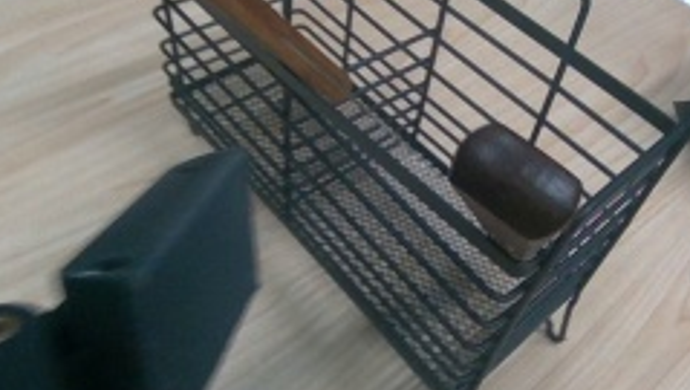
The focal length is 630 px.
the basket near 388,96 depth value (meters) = 0.361
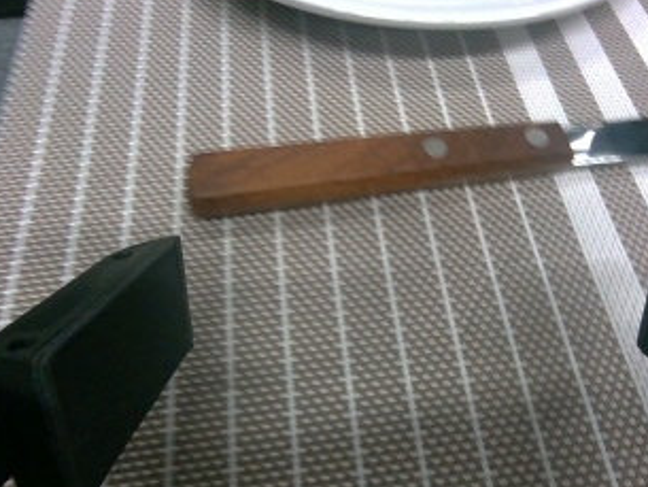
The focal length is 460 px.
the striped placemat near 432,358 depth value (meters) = 0.103
